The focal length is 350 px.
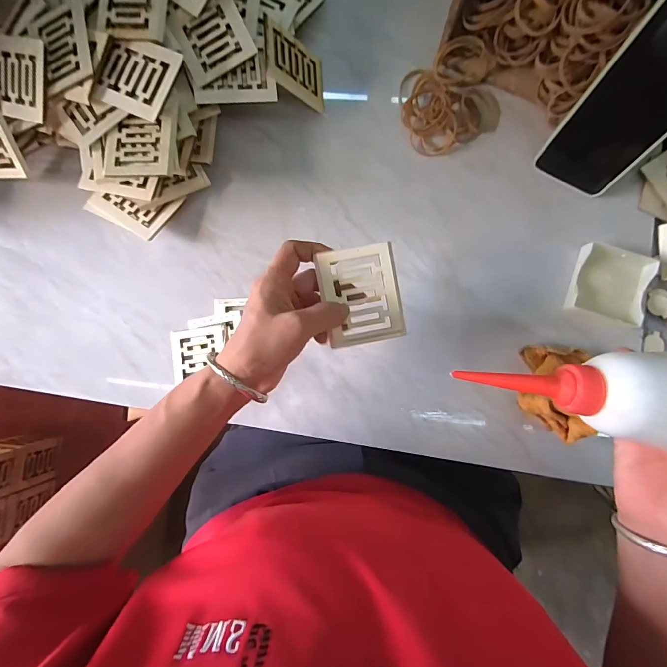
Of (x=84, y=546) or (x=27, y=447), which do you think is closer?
(x=84, y=546)

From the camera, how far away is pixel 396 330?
0.999ft

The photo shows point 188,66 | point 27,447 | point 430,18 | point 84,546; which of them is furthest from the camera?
point 27,447

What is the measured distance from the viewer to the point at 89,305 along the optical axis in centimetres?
40.4

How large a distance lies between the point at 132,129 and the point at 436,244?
32.7 centimetres

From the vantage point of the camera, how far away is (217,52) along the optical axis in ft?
1.132

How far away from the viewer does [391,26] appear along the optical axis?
1.346ft

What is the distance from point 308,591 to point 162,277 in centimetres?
34.2

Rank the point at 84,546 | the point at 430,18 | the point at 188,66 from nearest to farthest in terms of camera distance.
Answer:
the point at 84,546 < the point at 188,66 < the point at 430,18

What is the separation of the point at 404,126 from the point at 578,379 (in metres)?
0.335

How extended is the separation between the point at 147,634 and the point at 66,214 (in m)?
0.426

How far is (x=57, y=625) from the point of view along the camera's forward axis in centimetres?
20.1

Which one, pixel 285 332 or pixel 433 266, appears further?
pixel 433 266

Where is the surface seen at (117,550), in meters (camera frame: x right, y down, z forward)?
(-0.166, 0.167, 0.273)

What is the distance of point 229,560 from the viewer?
0.222m

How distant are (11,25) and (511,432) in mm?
629

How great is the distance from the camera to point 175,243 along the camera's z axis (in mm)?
401

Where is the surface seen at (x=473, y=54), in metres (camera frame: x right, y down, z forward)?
(0.154, -0.306, 0.389)

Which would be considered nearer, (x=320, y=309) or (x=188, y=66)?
(x=320, y=309)

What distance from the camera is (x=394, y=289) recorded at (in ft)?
0.987

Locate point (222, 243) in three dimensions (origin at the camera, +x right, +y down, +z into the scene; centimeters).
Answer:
(-12.7, -10.3, 40.5)

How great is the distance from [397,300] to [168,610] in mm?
259

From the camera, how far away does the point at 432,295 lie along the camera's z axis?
15.33 inches
